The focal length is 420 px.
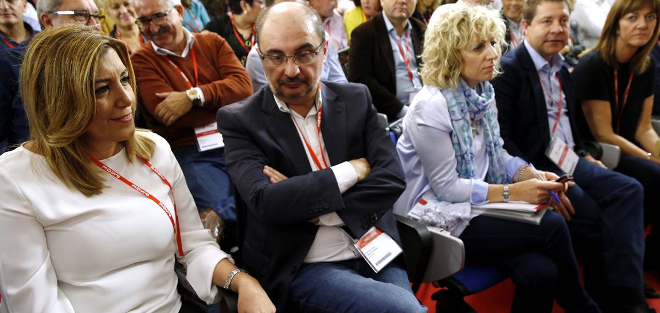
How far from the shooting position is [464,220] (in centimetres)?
187

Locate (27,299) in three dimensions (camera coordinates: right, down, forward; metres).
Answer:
(-0.79, 0.38, 1.09)

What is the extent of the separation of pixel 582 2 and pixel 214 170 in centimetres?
486

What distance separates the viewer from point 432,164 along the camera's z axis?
6.24 feet

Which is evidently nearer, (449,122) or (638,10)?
(449,122)

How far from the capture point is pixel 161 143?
150 centimetres

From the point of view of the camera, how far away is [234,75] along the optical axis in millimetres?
2428

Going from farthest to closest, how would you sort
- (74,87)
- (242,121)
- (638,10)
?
(638,10) → (242,121) → (74,87)

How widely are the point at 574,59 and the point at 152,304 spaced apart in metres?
4.31

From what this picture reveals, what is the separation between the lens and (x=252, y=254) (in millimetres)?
1565

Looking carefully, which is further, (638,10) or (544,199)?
(638,10)

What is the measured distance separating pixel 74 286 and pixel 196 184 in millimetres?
961

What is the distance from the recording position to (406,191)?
2.06m

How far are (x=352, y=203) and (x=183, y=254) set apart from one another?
0.63m

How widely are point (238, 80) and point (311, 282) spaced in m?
1.37

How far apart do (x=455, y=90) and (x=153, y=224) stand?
1442mm

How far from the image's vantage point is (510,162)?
7.38 ft

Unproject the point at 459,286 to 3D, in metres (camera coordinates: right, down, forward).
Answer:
(0.53, 0.53, 1.69)

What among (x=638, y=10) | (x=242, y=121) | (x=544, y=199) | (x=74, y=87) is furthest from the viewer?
(x=638, y=10)

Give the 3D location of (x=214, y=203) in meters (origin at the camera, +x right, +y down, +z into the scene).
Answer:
(-0.57, 0.23, 2.06)

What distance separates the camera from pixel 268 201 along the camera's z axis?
141cm

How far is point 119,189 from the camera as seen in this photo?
131cm

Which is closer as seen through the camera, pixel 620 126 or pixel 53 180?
pixel 53 180
